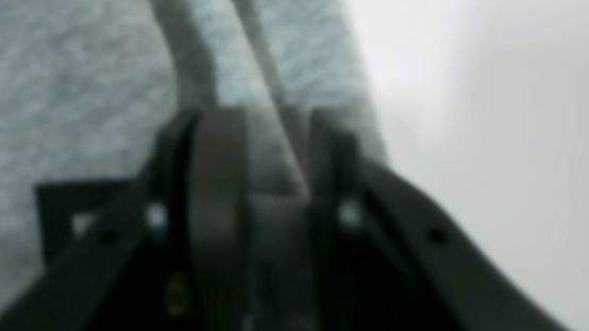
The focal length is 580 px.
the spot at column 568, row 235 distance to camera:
11.5 cm
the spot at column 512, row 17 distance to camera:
13.7 cm
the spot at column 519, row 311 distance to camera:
6.8 cm
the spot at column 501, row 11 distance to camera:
13.8 cm
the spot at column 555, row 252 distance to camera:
11.4 cm
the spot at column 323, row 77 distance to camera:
12.6 cm
